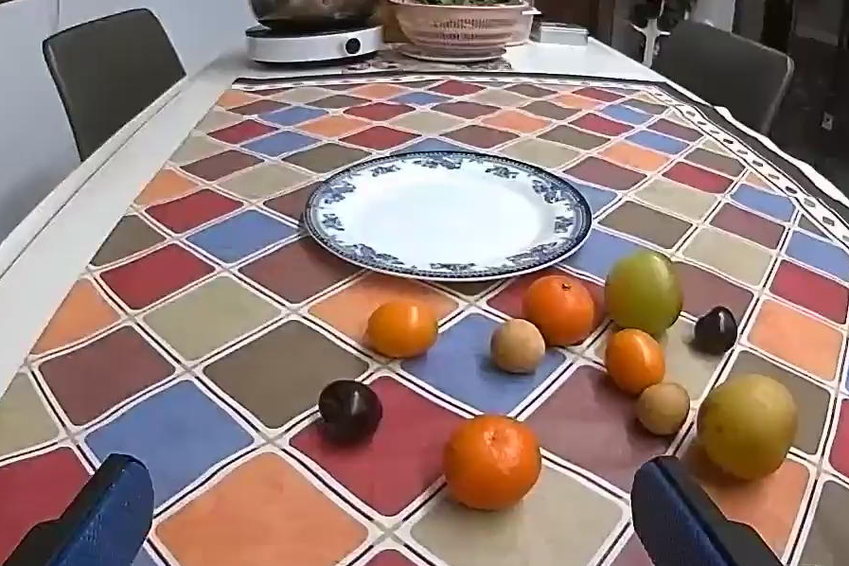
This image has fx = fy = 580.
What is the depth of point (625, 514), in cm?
22.5
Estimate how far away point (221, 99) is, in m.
0.788
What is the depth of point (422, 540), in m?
0.221
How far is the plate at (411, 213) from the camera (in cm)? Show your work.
True span ≈ 21.8 cm
Edges: (305, 215), (592, 215)
Apparent span = 592 - 305 = 287 px
Distance = focal length × true span / apparent span = 580 × 21.8 / 287 = 44.1 cm
